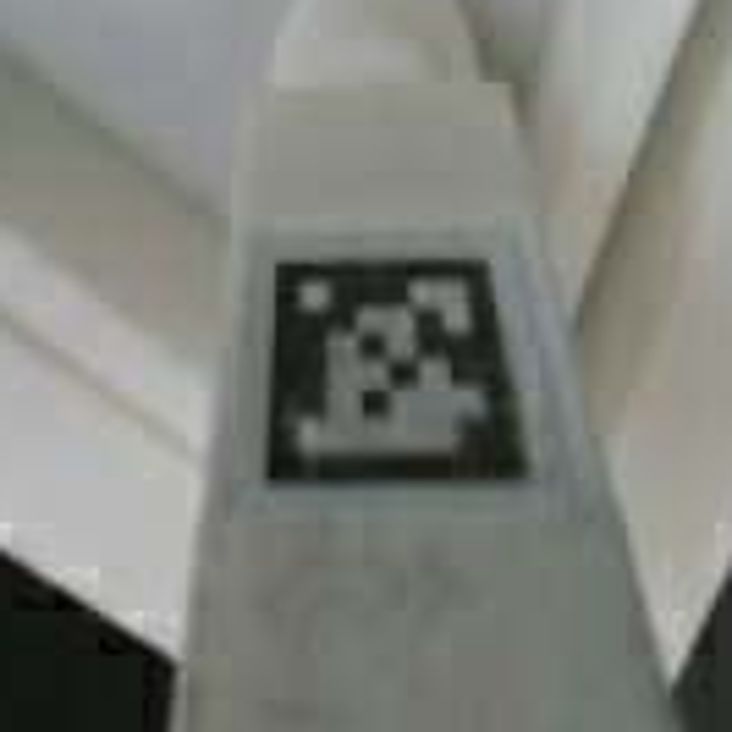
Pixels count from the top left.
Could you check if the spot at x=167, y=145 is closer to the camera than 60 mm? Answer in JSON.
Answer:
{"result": false}
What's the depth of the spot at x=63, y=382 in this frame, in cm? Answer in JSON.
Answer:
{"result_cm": 11.5}
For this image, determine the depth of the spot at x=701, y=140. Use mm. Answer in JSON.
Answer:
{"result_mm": 101}
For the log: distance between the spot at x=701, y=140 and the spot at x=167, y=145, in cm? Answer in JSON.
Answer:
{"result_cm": 7.4}
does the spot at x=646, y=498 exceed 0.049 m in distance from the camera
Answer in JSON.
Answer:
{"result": true}
